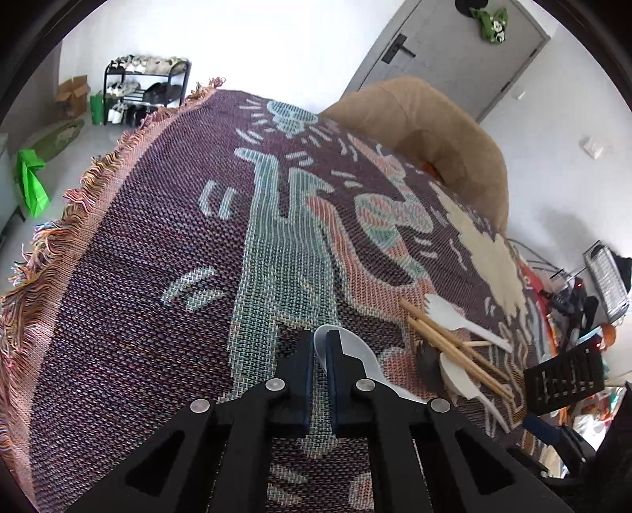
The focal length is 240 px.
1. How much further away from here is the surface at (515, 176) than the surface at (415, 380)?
737 mm.
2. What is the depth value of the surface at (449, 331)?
180 mm.
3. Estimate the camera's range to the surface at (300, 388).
79 mm.
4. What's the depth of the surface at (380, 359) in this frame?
144 mm.
